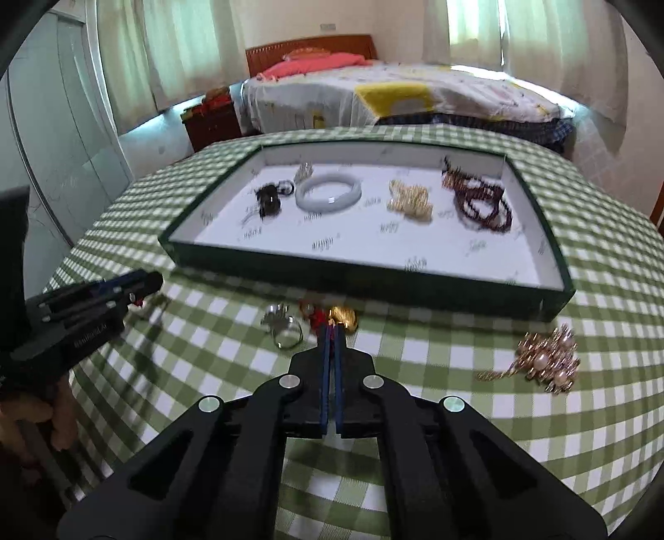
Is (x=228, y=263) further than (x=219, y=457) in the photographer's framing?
Yes

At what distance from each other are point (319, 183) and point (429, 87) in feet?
1.71

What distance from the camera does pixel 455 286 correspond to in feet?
0.43

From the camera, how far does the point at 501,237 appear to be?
0.19m

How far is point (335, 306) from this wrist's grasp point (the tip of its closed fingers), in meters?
0.04

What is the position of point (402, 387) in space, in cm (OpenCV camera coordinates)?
(2.3, 3.8, 7.4)

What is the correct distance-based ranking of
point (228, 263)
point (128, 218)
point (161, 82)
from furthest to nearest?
point (161, 82) → point (128, 218) → point (228, 263)

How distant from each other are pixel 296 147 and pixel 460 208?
0.23 m

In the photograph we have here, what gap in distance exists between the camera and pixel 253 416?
0.205ft

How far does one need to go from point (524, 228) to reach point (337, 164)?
0.772 ft

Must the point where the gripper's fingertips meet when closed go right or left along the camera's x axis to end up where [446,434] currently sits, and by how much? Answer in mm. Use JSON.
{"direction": "right", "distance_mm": 31}

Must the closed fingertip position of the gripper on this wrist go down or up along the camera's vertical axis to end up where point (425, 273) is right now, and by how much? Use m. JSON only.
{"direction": "up", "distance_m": 0.034}

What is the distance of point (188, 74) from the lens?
151.9 cm

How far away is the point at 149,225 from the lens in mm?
301

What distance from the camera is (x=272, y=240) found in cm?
22.5

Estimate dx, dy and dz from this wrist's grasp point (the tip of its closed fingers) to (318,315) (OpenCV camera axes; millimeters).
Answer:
(-10, -6, 30)

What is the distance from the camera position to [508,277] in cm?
16.0

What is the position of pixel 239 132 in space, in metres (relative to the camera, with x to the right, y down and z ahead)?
(-0.797, -1.167, 1.879)

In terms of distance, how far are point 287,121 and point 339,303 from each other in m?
1.03

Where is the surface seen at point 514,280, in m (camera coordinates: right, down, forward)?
(0.137, 0.009, 0.157)

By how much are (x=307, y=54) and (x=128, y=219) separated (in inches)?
85.81

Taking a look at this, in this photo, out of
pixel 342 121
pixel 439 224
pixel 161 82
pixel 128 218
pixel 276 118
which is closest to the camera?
pixel 439 224

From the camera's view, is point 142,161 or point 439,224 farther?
point 142,161

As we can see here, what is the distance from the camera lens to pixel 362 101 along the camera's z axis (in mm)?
483

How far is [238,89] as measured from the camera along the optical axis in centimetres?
182.0

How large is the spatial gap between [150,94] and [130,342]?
8.089 feet

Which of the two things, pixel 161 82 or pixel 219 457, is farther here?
pixel 161 82
